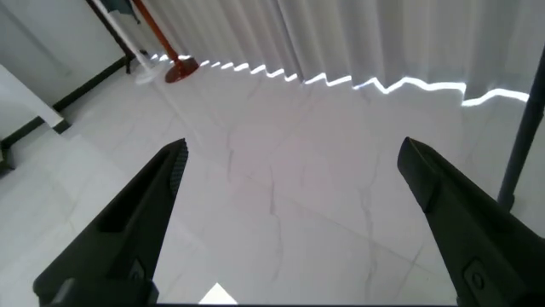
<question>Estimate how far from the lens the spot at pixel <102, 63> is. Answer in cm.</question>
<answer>314 centimeters.</answer>
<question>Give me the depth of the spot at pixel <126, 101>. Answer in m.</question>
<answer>2.66 meters.</answer>
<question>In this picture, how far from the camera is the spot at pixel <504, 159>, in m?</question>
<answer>0.99 meters.</answer>
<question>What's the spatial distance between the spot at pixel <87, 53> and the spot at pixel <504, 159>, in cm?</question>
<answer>368 centimeters.</answer>
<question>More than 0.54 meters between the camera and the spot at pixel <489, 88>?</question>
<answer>Yes.</answer>
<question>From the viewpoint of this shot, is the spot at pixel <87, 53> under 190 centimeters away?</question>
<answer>No.</answer>
